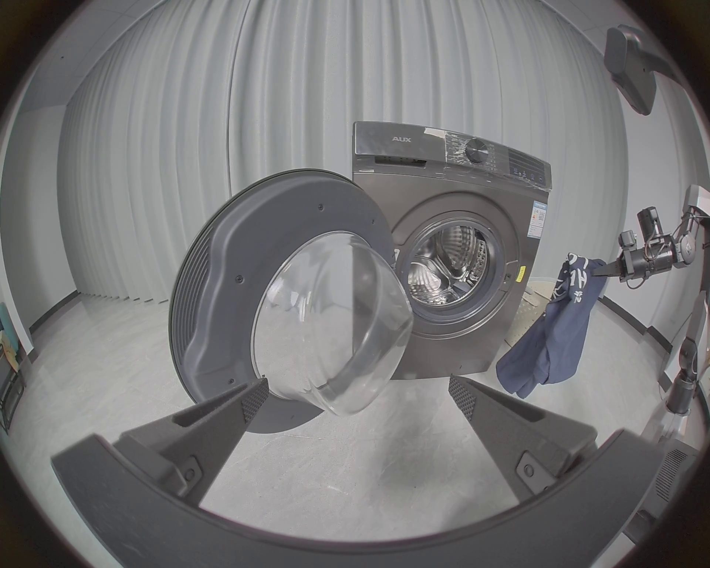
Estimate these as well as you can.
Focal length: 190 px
Estimate the distance between the camera and the point at (x=281, y=233). Answer in centimeters. A rough figure will do. Don't use digits.
Answer:
Nineteen centimetres.
Estimate the distance between the camera and the point at (x=469, y=286). Answer in centimeters. A rough figure will do. Don't use digits.
Answer:
Sixty-one centimetres.
Estimate the distance between the camera and the point at (x=228, y=327). Answer in centimeters. A rough figure will do. Don't use digits.
Answer:
Seventeen centimetres.
Estimate the distance between the camera and the point at (x=447, y=362). Answer in centimeters. A rough figure will do. Don't use digits.
Answer:
Sixty-five centimetres.
Estimate the distance between the camera and the point at (x=368, y=216). Answer in centimeters. A rough figure will do. Don't use digits.
Answer:
Thirty-one centimetres.
Estimate the distance between the camera and the point at (x=365, y=125). Answer in centimeters. A rough figure will do. Don't use digits.
Answer:
Thirty-six centimetres.
